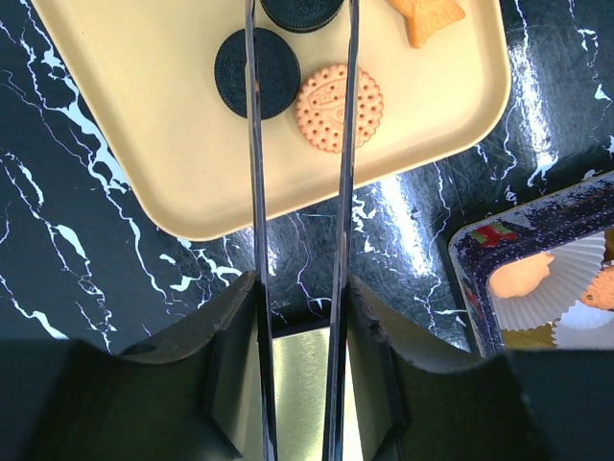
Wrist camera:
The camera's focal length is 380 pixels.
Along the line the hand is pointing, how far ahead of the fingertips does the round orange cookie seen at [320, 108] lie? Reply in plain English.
10.2cm in the pointing direction.
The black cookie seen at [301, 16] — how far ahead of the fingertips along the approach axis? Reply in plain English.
Roughly 12.6cm.
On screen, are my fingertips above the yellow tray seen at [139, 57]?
No.
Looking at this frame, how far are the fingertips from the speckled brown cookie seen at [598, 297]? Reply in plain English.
About 20.9cm.
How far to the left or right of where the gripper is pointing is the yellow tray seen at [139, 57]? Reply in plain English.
Probably 9.2cm to the left.
